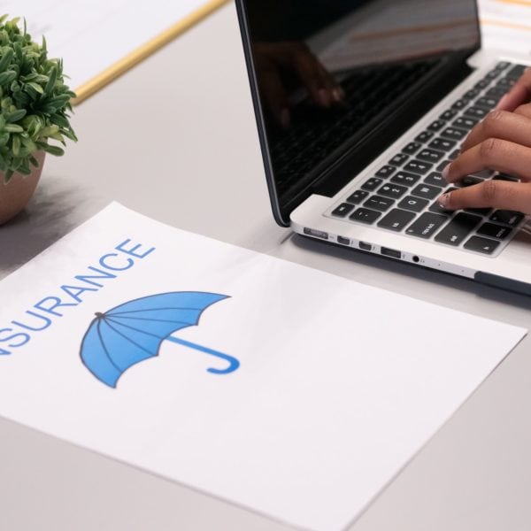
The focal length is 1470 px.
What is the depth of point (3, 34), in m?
0.962
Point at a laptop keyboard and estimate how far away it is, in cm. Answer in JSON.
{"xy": [426, 180], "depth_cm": 100.5}
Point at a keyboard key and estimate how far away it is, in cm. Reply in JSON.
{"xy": [457, 228], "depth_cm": 94.8}
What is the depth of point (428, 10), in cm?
112.0
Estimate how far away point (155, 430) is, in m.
0.831
